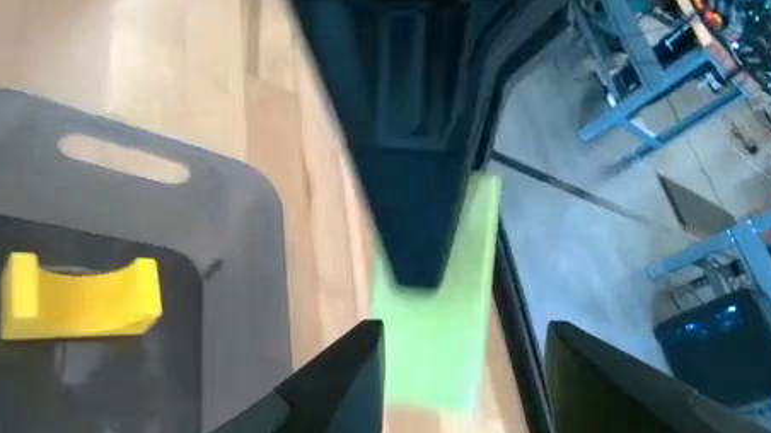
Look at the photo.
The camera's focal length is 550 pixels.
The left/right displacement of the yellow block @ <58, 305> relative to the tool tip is 0.18 metres to the left.
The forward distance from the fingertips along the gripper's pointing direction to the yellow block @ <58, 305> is 0.14 metres.
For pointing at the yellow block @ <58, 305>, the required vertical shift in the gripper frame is down.
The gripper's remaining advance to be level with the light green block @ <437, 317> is 0.04 metres.
